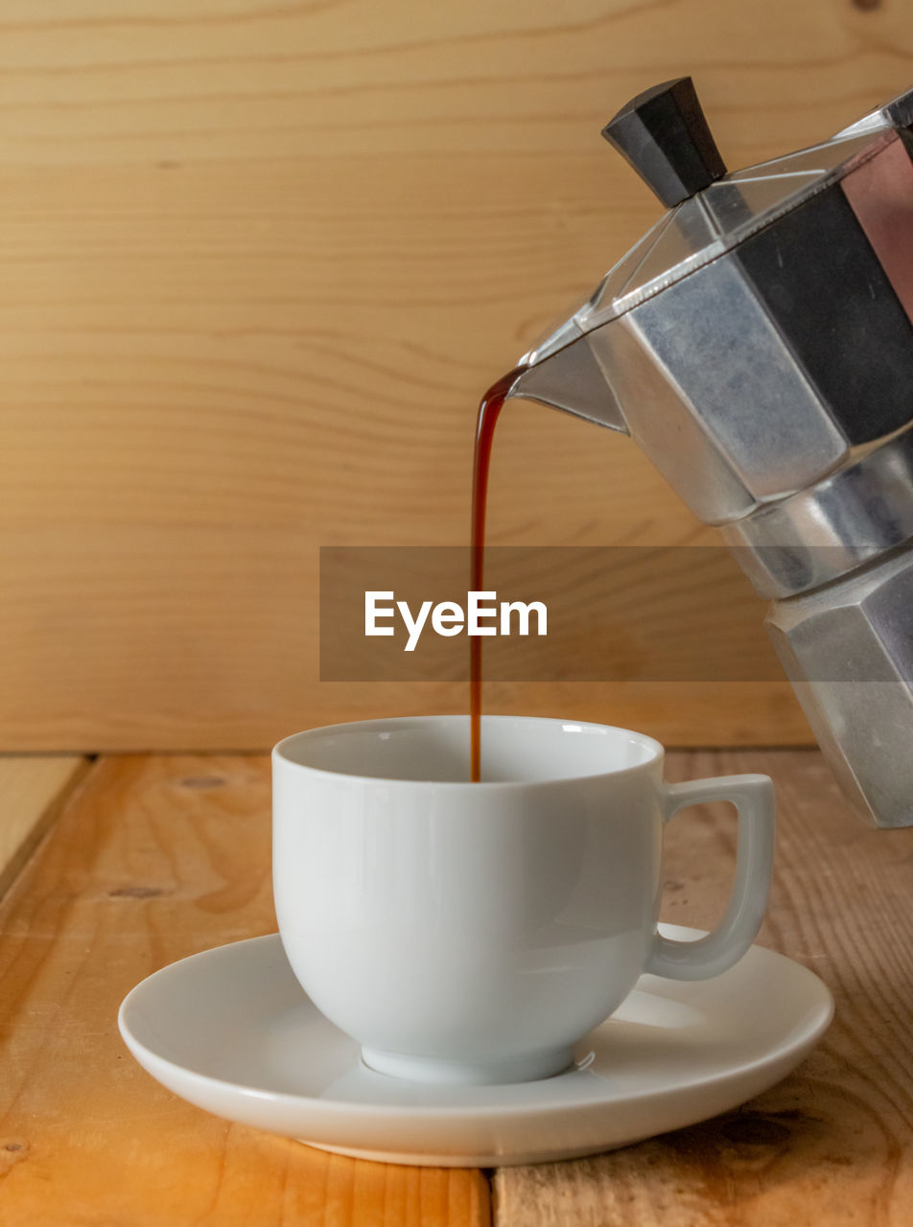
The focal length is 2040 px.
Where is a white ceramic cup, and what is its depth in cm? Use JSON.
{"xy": [490, 885], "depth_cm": 39.8}
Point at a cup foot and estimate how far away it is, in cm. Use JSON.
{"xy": [470, 1069], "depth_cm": 41.3}
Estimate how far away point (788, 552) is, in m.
0.488
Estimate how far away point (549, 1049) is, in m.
0.414
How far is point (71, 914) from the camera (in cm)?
55.2
